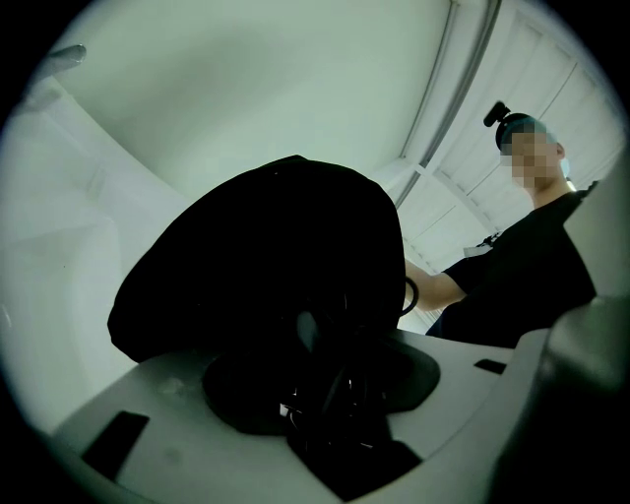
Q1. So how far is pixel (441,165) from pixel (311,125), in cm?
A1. 169

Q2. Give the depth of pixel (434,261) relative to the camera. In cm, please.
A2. 247

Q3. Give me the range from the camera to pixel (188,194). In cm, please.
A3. 40

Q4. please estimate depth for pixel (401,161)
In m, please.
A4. 1.33

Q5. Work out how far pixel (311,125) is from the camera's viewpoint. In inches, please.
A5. 21

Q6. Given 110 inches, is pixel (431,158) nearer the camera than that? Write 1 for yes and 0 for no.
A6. 1

